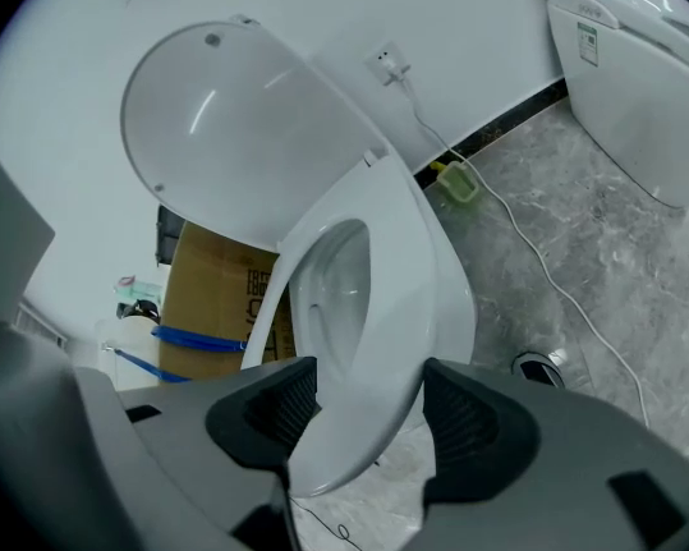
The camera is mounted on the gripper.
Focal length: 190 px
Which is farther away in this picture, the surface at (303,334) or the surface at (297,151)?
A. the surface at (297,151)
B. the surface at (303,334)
B
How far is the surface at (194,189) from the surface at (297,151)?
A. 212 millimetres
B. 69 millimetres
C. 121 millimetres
A
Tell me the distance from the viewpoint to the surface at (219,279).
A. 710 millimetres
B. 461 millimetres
B
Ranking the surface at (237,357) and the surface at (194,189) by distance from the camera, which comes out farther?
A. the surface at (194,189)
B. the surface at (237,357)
B
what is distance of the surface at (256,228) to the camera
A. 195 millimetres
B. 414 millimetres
B
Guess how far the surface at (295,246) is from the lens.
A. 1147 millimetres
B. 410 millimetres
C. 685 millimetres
B
